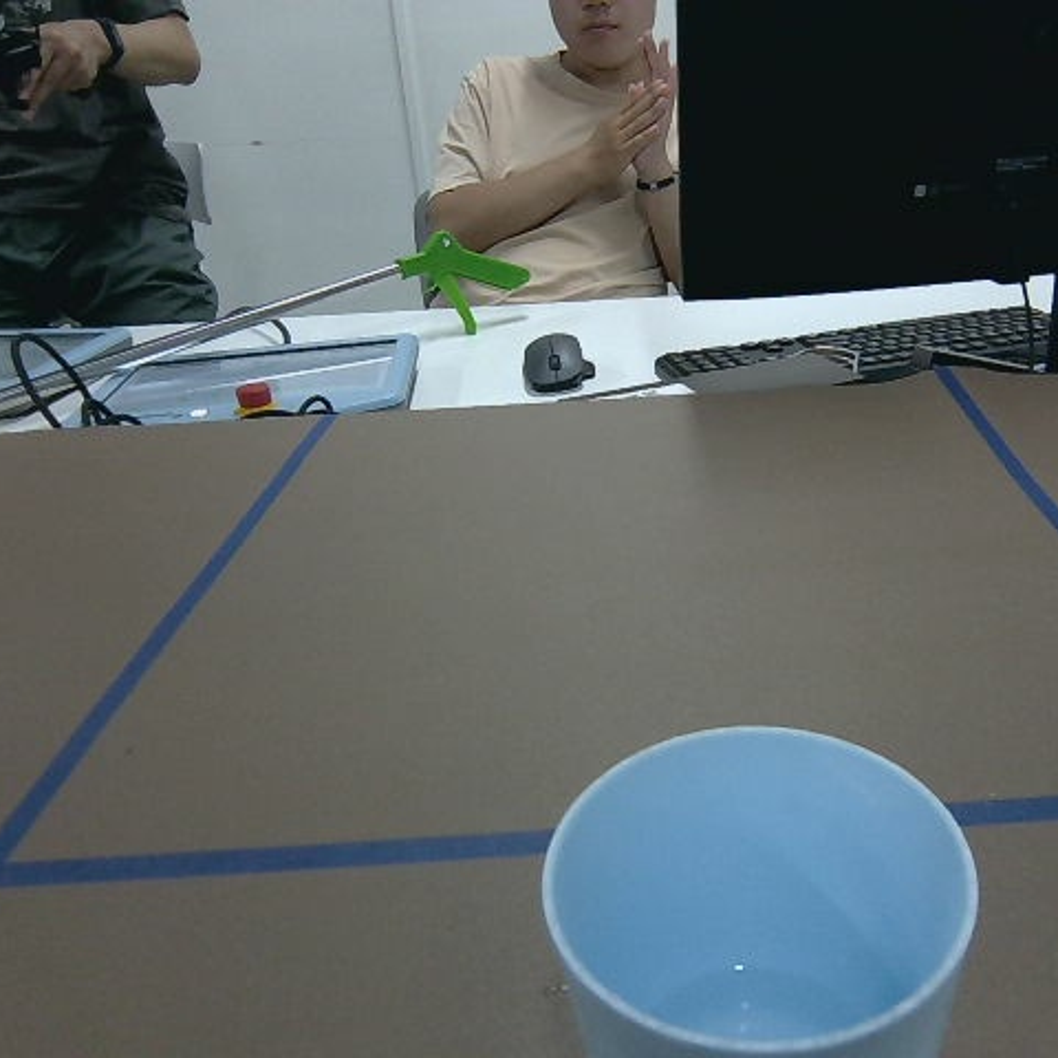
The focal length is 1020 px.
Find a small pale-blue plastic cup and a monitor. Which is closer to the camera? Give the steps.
Small pale-blue plastic cup: pixel (761, 891), depth: about 22.8 cm
Monitor: pixel (893, 142), depth: about 72.2 cm
Comparison: 22.8 < 72.2
Answer: small pale-blue plastic cup
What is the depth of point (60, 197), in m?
1.490
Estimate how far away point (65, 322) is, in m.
1.549
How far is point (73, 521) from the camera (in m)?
0.530
